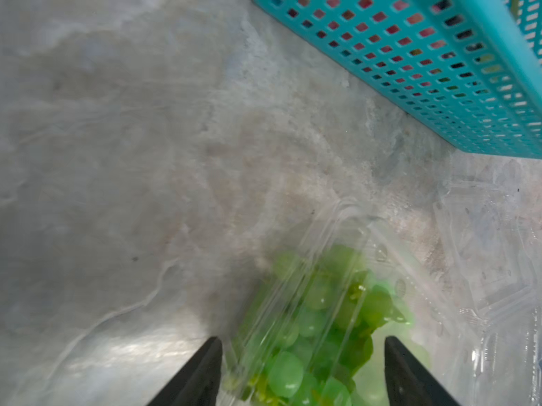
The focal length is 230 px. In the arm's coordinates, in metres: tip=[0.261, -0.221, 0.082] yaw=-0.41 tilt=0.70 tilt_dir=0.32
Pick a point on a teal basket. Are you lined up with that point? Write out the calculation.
Teal basket: at (445, 55)
Where the gripper would land if lowered straight down: (249, 294)
Offset right in the image ≈ 0.090 m
Offset up in the image ≈ 0.133 m
Image right, in the arm's axes = (cos(yaw), sin(yaw)) = (cos(-0.41), sin(-0.41)) = (0.917, -0.399)
Image up, in the arm's axes = (-sin(yaw), cos(yaw)) = (0.399, 0.917)
Move = offset right × image right + offset up × image up = 0.090 × (0.917, -0.399) + 0.133 × (0.399, 0.917) = (0.136, 0.086) m
Target = tip + move = (0.261, -0.221) + (0.136, 0.086) = (0.397, -0.135) m
Length of the move = √(0.136² + 0.086²) = 0.161 m
Lined up (within 0.02 m)? 0.161 ≥ 0.02, so no
